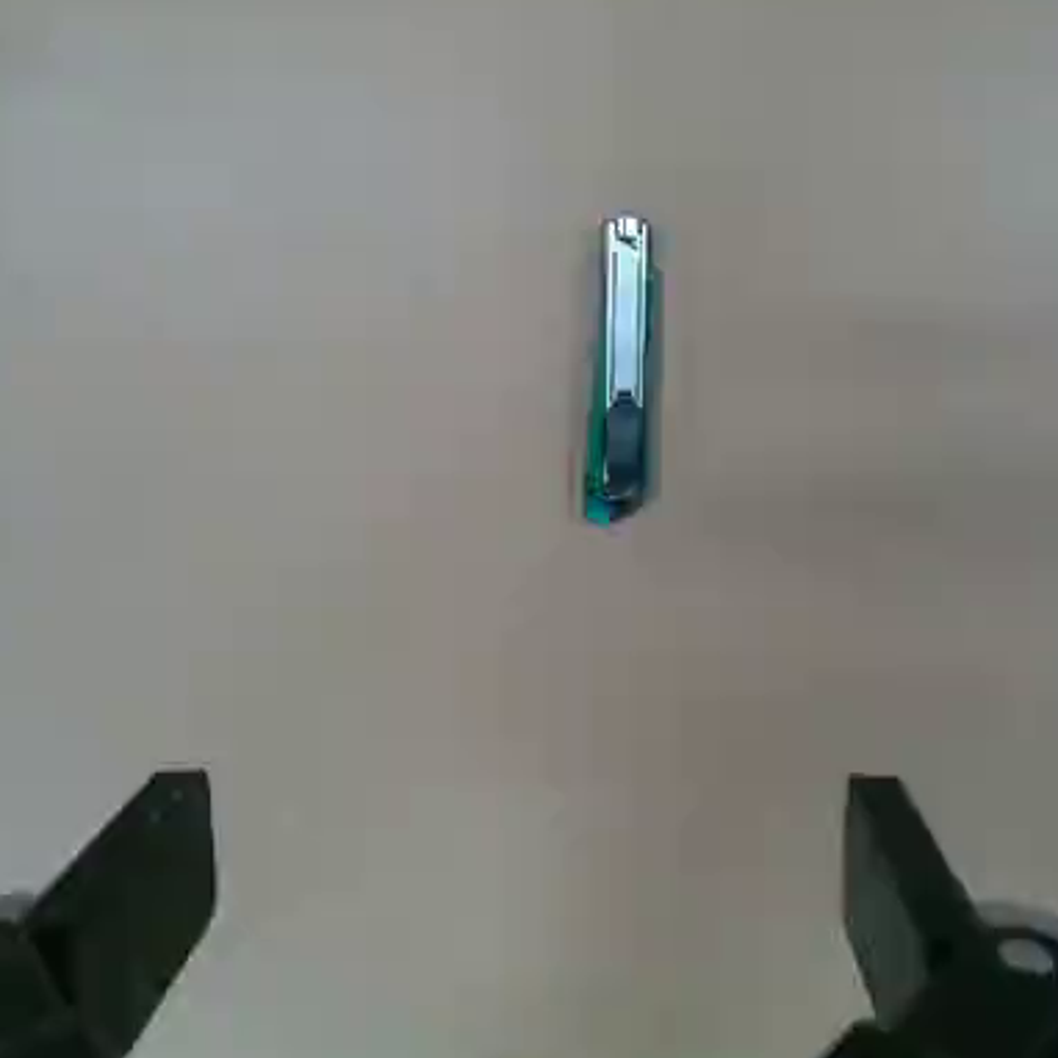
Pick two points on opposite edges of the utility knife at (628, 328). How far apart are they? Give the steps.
True size ≈ 17.3 cm
Edges: (613, 522), (637, 216)
Size in pixels = √((637 - 613)² + (522 - 216)²) = 307 px
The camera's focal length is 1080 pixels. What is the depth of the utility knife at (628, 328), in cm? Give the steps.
Distance = focal length · true size / size in pixels = 1080 · 17.3 / 307 = 60.9 cm
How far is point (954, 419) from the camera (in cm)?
61.4
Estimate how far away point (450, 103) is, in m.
0.581
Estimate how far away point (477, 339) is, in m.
0.605
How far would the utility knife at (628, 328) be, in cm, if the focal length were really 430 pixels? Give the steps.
Distance = focal length · true size / size in pixels = 430 · 17.3 / 307 = 24.2 cm
